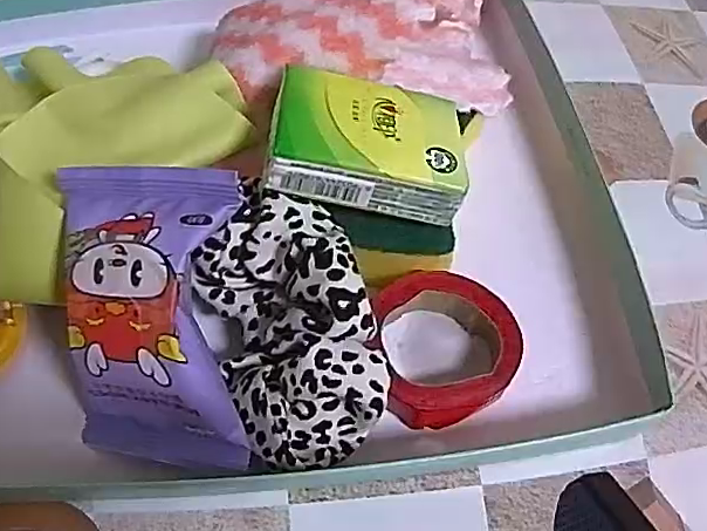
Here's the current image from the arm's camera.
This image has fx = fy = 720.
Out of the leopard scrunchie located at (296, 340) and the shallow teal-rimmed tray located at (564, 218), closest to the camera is the leopard scrunchie.
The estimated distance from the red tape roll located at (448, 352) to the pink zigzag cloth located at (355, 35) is 117 mm.
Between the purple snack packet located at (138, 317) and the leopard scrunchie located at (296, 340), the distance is 50 mm.
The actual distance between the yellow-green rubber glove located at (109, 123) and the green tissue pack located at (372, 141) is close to 90 mm.
